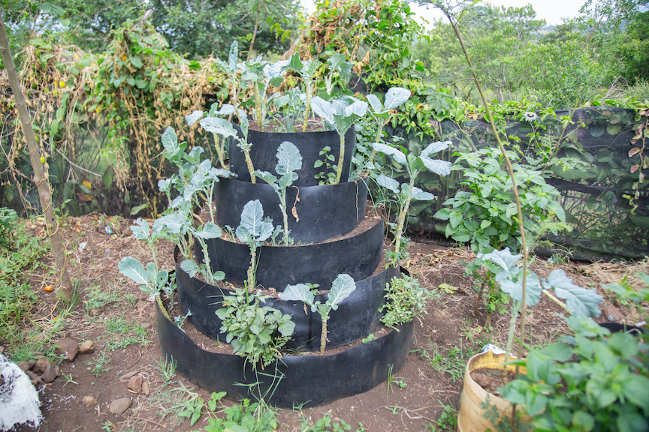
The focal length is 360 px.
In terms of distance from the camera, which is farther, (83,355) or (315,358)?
(83,355)

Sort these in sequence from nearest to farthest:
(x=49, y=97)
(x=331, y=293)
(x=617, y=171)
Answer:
(x=331, y=293), (x=617, y=171), (x=49, y=97)

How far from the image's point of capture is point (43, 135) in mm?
3822

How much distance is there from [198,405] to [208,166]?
1.26 m

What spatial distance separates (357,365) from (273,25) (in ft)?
10.7

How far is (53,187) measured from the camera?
399 cm

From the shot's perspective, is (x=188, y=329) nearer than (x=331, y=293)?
No

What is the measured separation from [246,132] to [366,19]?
2.03m

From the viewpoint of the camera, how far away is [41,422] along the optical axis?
178 cm

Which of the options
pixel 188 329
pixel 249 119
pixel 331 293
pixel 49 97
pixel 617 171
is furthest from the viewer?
pixel 49 97

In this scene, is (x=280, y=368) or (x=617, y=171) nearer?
(x=280, y=368)

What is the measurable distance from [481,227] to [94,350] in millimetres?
2561

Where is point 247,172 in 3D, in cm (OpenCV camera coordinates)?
(-44, -25, 205)

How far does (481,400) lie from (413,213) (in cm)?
227

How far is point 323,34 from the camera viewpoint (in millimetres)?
3330

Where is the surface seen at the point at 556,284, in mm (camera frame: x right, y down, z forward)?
(864, 256, 1338)

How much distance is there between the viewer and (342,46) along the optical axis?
3295 millimetres

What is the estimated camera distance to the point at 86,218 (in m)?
4.02

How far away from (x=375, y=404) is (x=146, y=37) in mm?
3675

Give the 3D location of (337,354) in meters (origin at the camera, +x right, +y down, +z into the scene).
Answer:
(0.07, 0.70, 1.82)

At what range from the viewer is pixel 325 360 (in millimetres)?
1801

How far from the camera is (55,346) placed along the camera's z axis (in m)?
2.21

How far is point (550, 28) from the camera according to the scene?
10.2m
